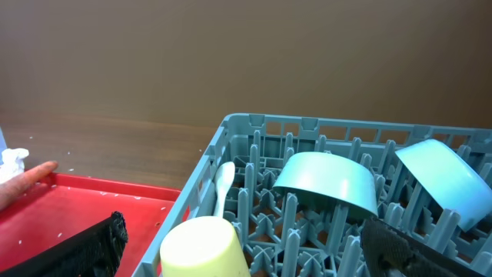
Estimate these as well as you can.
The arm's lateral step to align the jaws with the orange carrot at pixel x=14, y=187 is 342 millimetres to the left.
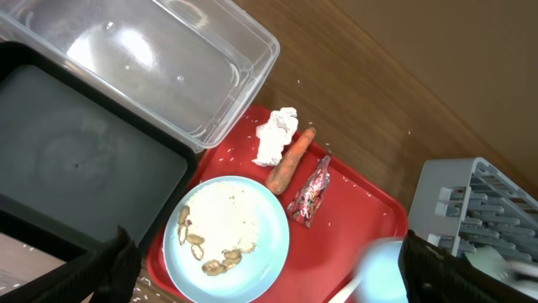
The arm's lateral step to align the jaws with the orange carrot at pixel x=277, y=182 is 12 millimetres to the right.
